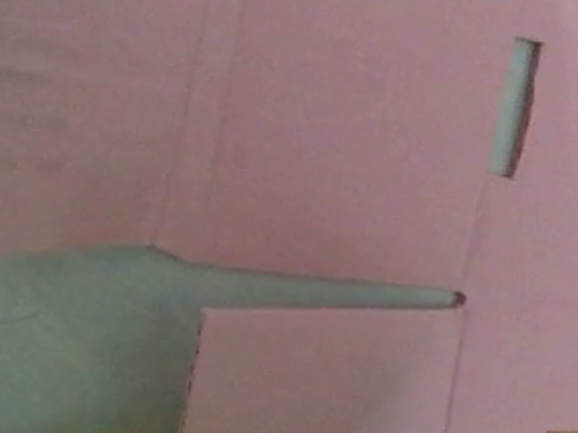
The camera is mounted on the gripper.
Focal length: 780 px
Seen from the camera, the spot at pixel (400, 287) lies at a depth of 10.7 cm.
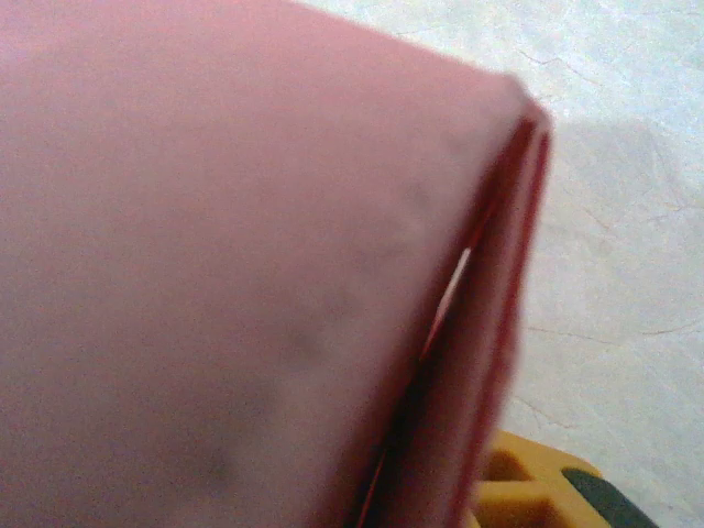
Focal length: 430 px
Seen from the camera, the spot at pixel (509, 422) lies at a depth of 11.3 cm.
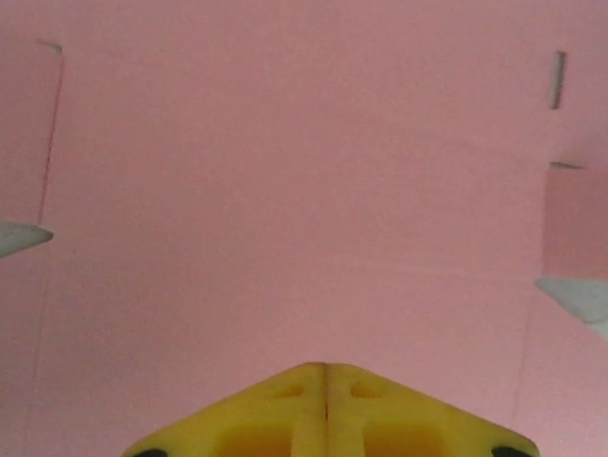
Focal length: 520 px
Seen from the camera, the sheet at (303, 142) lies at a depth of 13.7 cm.
